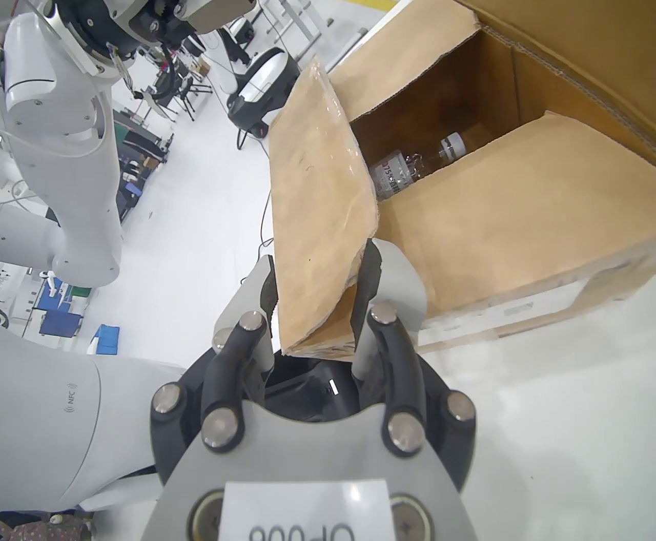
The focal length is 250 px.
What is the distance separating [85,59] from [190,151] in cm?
405.6

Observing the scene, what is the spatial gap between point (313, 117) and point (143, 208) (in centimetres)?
512.2

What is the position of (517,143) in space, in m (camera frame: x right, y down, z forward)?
(0.127, -0.077, 0.146)

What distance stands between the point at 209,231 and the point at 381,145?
7.241 feet

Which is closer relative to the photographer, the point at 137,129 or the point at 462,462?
the point at 462,462

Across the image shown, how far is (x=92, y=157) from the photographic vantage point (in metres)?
0.265

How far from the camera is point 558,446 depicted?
0.180 m

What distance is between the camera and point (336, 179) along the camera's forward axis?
6.34 inches

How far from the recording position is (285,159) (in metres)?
0.225

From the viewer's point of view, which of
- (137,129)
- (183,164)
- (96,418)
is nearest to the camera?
(96,418)

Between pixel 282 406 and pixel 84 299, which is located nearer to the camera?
pixel 282 406

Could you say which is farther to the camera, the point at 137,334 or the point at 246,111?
the point at 137,334

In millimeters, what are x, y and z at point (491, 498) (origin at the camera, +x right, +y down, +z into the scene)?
(154, 205, 195)

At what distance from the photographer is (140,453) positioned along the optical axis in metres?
0.347

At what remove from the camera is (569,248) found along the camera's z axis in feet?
0.359

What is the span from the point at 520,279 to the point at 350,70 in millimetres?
260

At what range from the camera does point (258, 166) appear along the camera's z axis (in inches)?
80.66

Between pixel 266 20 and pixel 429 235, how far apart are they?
487.5 centimetres

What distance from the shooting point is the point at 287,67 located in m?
1.796

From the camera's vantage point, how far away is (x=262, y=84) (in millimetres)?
1823

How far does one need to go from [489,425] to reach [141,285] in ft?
11.894

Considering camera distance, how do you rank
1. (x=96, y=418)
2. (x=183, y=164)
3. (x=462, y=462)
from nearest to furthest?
(x=462, y=462), (x=96, y=418), (x=183, y=164)

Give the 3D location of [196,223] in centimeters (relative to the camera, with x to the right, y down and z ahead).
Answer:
(-125.4, -42.4, 250.9)
